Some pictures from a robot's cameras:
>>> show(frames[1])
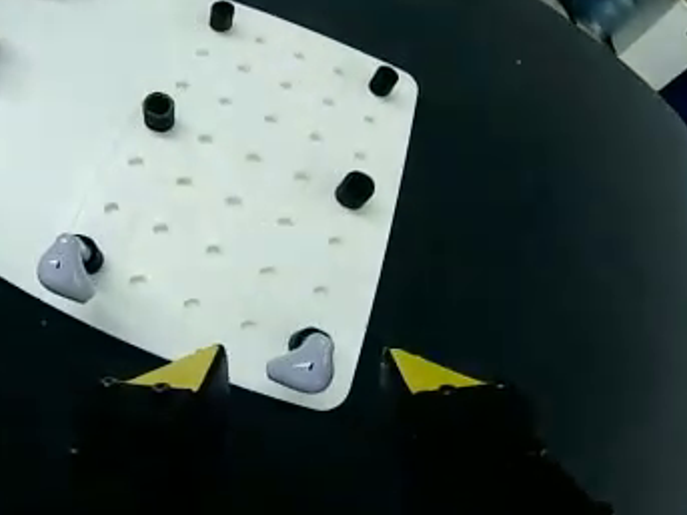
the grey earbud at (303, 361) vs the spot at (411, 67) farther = the spot at (411, 67)
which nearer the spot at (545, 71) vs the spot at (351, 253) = the spot at (351, 253)
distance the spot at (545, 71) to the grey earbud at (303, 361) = 0.27m
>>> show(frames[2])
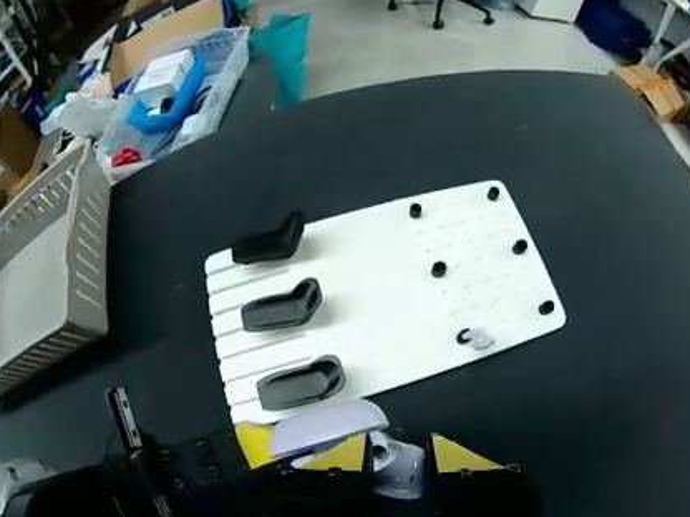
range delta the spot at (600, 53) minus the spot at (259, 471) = 1.57m
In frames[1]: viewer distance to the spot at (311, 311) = 0.15m
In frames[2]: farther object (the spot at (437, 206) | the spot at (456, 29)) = the spot at (456, 29)
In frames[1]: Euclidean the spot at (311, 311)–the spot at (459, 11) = 0.23m
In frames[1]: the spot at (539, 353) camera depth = 0.19m
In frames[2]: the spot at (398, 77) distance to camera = 1.56m
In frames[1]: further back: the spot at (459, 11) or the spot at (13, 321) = the spot at (459, 11)
